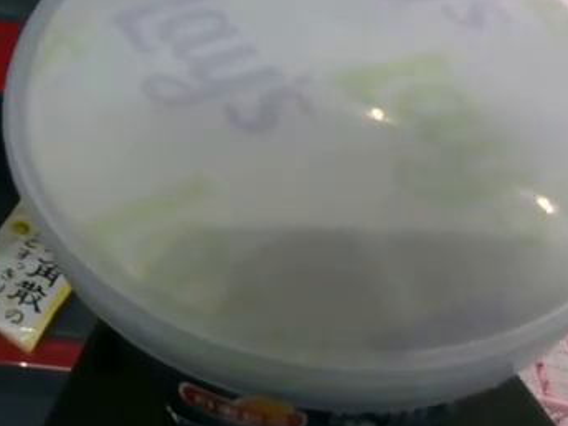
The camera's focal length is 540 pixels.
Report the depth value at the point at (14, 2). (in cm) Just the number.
31.1

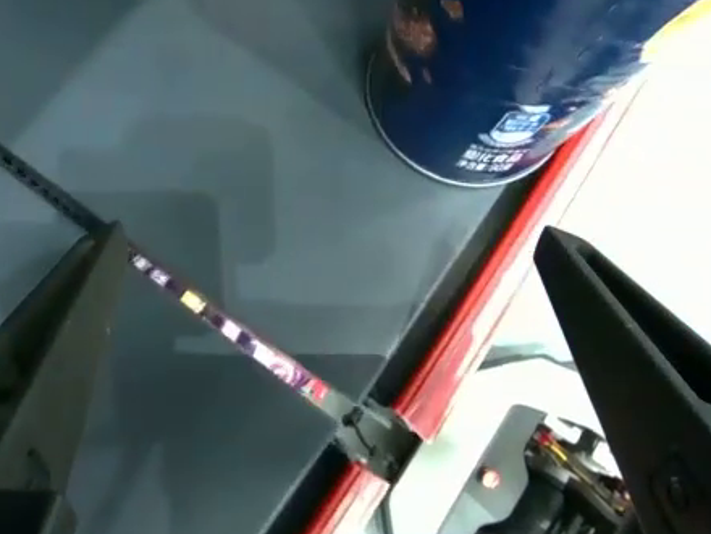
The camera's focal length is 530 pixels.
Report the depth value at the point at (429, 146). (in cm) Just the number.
16.4

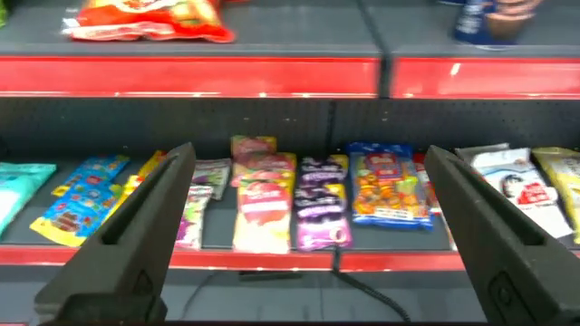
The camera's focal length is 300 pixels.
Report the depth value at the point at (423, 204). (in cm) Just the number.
65.3

